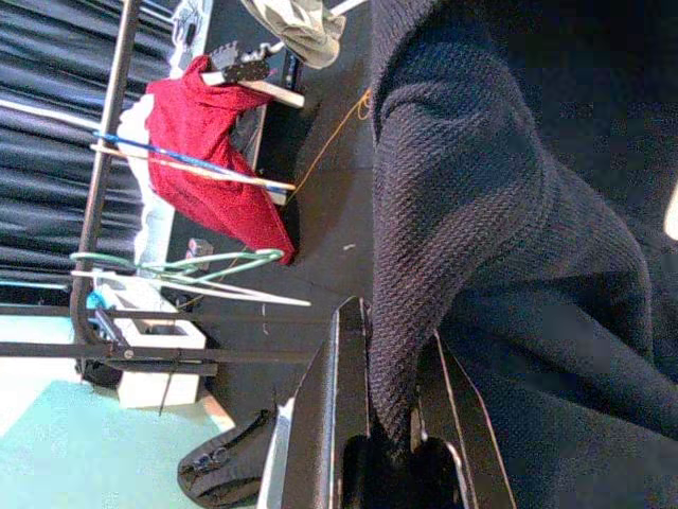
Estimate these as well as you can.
[request] Guess how far the point at (423, 86) is from the lens. (in cm) Leave out the unit.
[reply] 7.1
[request] Is the point at (545, 332) or the point at (449, 120) the nearer one?
[reply] point at (449, 120)
[request] Depth of the point at (371, 343) from the viewer? (in cm) Leave out the unit.
[reply] 7.9
[request] What's the depth to the point at (436, 488)? (in cm) Leave out the unit.
[reply] 6.8
[request] how far between the point at (423, 86) and the point at (485, 378)
(in cm) Leave out the unit.
[reply] 6.4
[request] Depth to the point at (370, 490), please. (in cm) Leave out the unit.
[reply] 6.7
[request] How far are the point at (371, 343) and the point at (449, 120) from each other? (in cm) Leave out the unit.
[reply] 4.1
